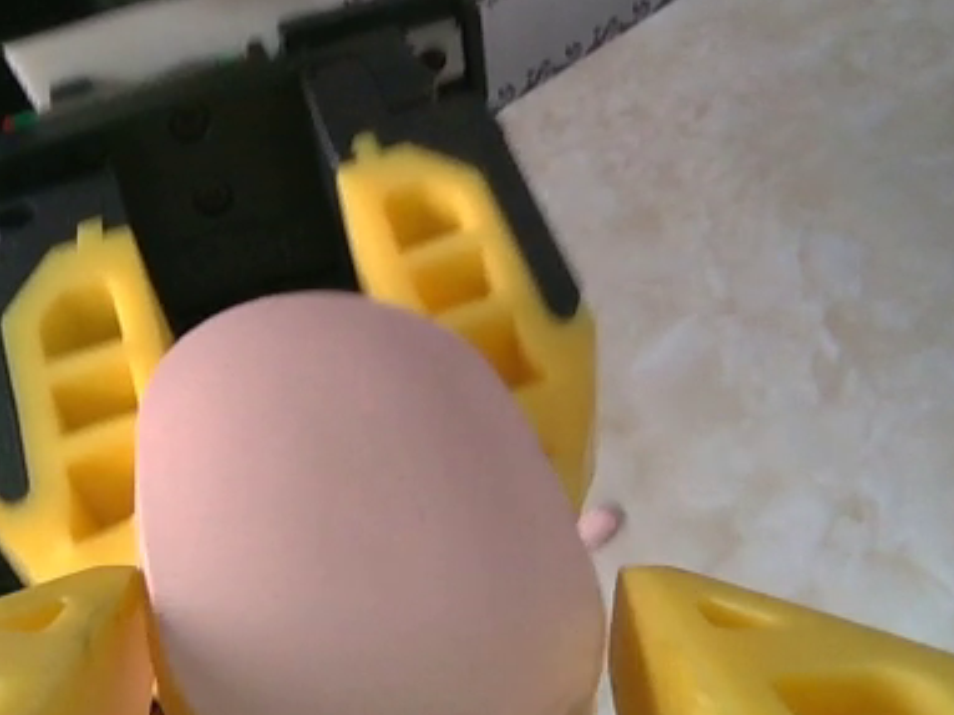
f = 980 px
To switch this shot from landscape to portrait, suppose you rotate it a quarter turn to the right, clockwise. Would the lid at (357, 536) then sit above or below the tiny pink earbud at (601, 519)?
above
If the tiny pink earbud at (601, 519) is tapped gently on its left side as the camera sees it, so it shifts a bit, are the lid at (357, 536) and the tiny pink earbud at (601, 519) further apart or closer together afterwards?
further apart
